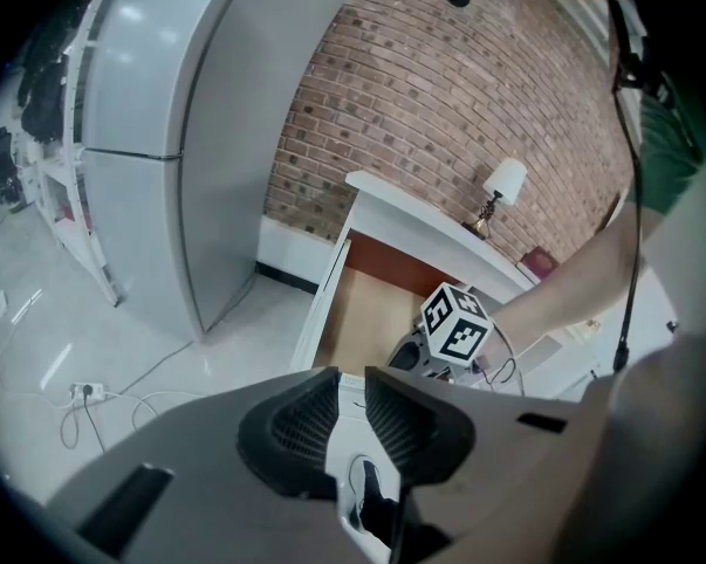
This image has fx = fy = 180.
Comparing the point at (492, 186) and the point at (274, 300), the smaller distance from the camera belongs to the point at (492, 186).
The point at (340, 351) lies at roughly 0.370 m from the camera.
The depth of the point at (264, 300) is 0.889 m.
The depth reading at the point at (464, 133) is 0.561 m.
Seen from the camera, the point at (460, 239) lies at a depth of 0.264 m.
